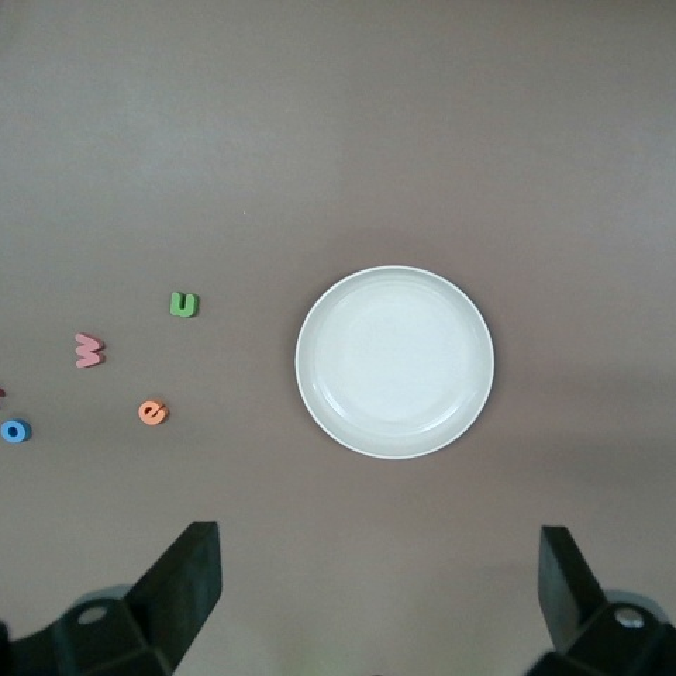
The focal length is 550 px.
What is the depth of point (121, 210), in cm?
54.0
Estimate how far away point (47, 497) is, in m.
0.59
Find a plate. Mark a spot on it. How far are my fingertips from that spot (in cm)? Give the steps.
Where the fingertips would meet: at (384, 538), depth ≈ 16.4 cm
Plate: at (393, 352), depth ≈ 56.3 cm
Forward = object depth - fingertip depth = 56.3 - 16.4 = 39.9 cm
Right of the fingertips ≈ -1.7 cm
Down from the fingertips ≈ -4.7 cm
Straight-line distance = √(forward² + right² + down²) = √(39.9² + (-1.7)² + (-4.7)²) = 40.2 cm
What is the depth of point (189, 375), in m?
0.57
